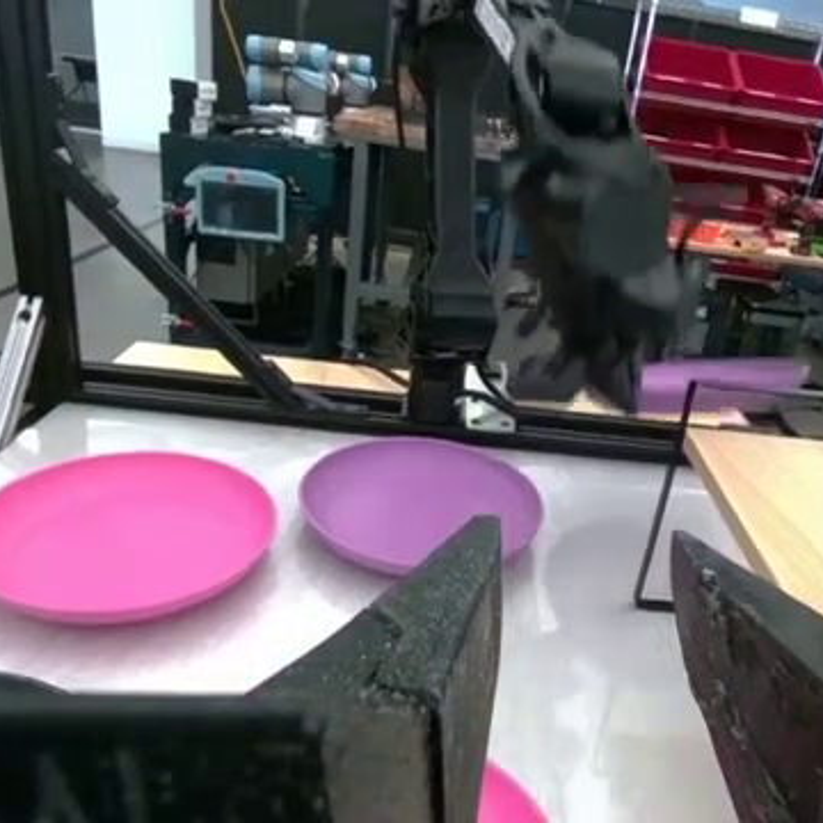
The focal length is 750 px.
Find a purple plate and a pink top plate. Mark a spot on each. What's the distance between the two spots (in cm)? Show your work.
Purple plate: pixel (396, 490), depth ≈ 63.7 cm
Pink top plate: pixel (117, 536), depth ≈ 52.0 cm
Gap across the image ≈ 18.1 cm
Depth gap = 63.7 − 52.0 = 11.7 cm
Distance = √(gap across the image² + depth gap²) = √(18.1² + 11.7²) = 21.6 cm
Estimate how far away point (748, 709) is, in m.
0.077
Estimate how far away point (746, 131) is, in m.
3.974
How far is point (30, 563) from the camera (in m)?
0.477
